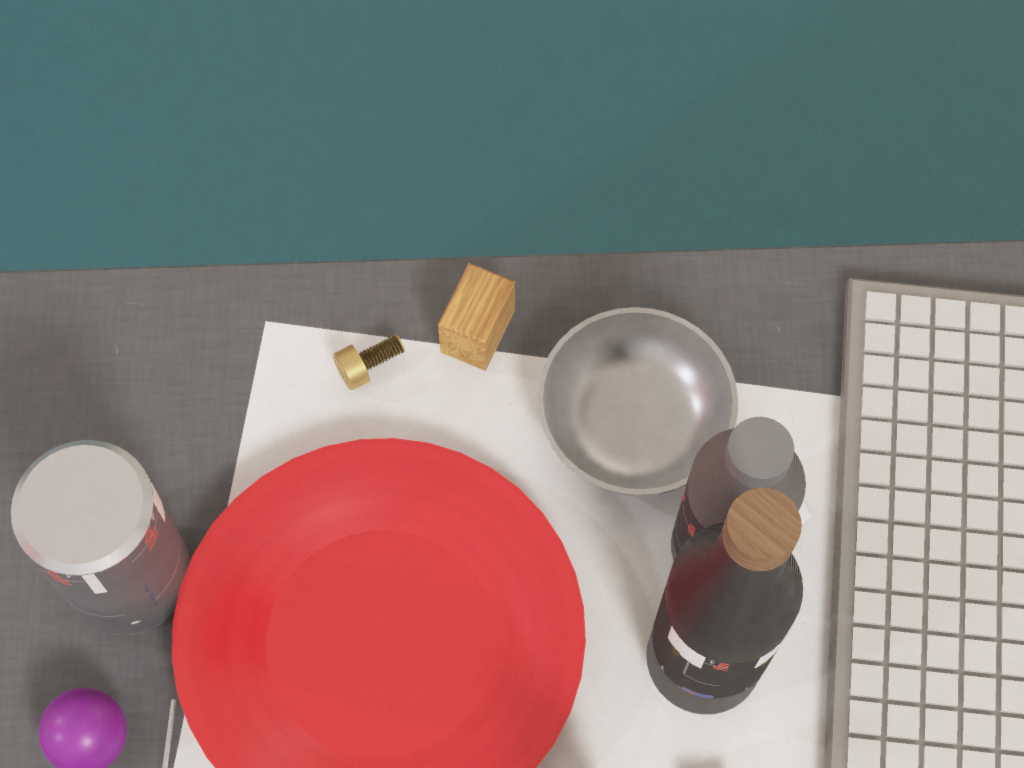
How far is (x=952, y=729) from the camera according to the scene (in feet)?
2.998

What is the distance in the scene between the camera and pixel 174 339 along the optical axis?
1009mm

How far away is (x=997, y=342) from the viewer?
992 mm

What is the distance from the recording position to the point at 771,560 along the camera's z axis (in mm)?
726

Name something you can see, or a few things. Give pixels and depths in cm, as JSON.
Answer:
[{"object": "can", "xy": [101, 536], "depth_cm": 83.9}, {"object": "bolt", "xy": [365, 360], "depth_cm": 98.8}]

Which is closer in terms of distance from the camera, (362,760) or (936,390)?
(362,760)

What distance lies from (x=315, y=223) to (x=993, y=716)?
1.075m

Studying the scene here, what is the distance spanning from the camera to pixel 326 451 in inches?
37.78

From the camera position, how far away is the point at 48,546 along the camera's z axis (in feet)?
2.747

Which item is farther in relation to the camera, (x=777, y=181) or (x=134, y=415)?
(x=777, y=181)

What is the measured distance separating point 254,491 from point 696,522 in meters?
0.235

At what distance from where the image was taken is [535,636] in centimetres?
93.5

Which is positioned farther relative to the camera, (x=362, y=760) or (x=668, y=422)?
(x=668, y=422)

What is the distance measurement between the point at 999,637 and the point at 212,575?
406mm

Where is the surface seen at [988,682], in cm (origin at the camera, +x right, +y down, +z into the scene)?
(24.1, 15.1, 92.3)

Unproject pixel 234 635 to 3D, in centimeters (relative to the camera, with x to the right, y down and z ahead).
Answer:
(-14.3, 12.9, 93.6)

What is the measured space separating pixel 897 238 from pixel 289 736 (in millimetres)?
1094

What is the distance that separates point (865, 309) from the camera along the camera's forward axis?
3.287 ft
